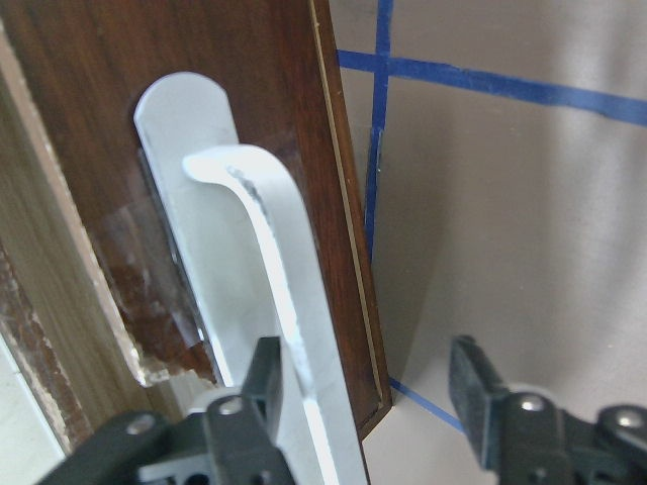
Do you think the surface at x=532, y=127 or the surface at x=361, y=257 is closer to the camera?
the surface at x=532, y=127

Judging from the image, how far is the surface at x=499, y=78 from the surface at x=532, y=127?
0.028 metres

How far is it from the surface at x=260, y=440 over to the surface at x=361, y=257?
0.238 metres

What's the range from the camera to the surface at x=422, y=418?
0.365 metres

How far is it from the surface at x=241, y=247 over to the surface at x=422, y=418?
0.275 metres

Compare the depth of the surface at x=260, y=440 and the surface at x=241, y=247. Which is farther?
the surface at x=241, y=247

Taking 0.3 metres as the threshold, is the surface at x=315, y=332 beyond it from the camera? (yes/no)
no

